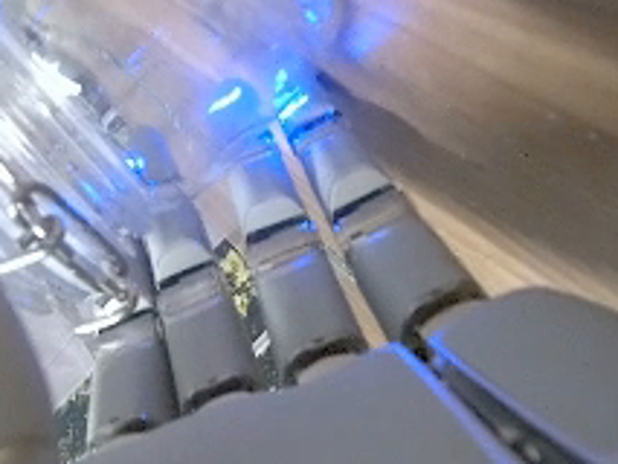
What's the distance to the surface at <433, 1> from the camera position? Use cm. Roughly is fine. Don't use digits.

twelve centimetres

I'm trying to tell which is farther from the camera, the surface at <407, 169> or the surface at <613, 131>.

the surface at <407, 169>

Give me the range from the camera to the surface at <459, 175>. Use cm. Roughly is fine. Don't use digits.

fifteen centimetres

In this image, which is closer: the surface at <599, 39> or the surface at <465, 140>?

the surface at <599, 39>

So how far away from us is the surface at <390, 120> in this picture? Use cm. Roughly is fine. Don't use digits.

sixteen centimetres

